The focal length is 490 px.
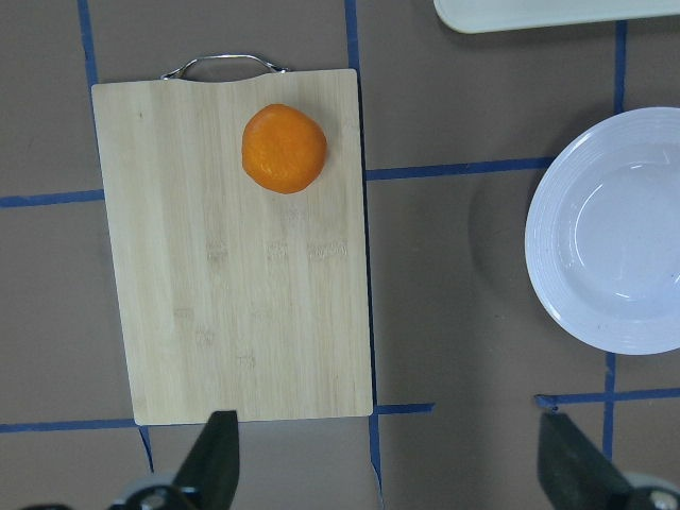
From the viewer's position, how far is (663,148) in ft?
1.44

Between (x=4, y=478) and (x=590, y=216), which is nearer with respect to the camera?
(x=590, y=216)

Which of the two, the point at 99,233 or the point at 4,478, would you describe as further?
the point at 4,478

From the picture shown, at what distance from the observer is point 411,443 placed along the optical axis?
0.51 meters

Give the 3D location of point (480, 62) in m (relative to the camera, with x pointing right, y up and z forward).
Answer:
(0.125, 0.177, 0.448)

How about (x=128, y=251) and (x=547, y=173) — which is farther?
(x=128, y=251)

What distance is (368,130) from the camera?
18.08 inches

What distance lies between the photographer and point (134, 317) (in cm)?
48.2

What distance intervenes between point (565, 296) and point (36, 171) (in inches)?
20.24

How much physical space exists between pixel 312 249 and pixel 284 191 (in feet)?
0.25

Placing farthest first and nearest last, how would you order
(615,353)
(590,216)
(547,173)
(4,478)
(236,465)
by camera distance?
(4,478) → (615,353) → (590,216) → (547,173) → (236,465)

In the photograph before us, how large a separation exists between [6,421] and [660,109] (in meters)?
0.70

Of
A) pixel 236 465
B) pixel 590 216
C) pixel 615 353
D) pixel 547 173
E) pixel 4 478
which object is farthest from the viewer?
pixel 4 478

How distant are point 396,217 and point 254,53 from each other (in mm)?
200

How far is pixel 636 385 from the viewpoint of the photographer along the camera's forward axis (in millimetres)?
500

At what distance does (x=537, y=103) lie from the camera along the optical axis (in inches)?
17.88

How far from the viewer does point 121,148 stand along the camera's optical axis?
454mm

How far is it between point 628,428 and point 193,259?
0.47 metres

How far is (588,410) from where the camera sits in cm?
50.5

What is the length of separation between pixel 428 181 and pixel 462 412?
239 millimetres

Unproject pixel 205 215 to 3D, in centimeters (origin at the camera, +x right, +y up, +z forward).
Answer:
(-12.9, 3.9, 46.3)

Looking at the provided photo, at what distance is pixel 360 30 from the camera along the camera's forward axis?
44.4 centimetres

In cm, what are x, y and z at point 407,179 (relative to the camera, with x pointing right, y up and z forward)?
(6.1, 7.4, 46.7)
